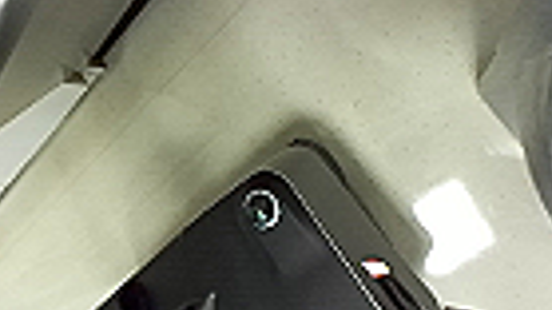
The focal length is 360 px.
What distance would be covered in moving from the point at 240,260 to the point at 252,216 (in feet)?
0.241

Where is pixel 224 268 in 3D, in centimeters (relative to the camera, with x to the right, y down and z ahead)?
(-7.7, 16.9, 53.5)

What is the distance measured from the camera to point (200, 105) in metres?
0.875

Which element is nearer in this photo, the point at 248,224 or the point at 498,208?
the point at 248,224

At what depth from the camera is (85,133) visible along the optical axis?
106.0 cm

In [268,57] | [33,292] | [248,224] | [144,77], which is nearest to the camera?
[248,224]

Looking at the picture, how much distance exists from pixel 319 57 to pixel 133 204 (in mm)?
646

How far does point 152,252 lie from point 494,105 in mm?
865

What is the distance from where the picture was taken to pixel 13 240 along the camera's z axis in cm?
126.3

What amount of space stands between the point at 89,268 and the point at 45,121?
46.4cm

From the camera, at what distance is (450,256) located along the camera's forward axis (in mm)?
665

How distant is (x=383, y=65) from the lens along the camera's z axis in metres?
0.698

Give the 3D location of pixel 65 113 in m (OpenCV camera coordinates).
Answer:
(-0.605, -0.120, 1.017)

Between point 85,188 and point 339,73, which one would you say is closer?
point 339,73

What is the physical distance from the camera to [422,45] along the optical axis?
667 mm

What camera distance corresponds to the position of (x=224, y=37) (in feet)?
2.738

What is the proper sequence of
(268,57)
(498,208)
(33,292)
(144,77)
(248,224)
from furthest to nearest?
(33,292)
(144,77)
(268,57)
(498,208)
(248,224)

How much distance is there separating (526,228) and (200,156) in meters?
0.678

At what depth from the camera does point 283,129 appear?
0.789m

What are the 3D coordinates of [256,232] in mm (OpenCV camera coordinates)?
(-28, 109, 506)

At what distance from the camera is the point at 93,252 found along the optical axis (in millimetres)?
1082

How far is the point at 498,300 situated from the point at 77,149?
1.123 m
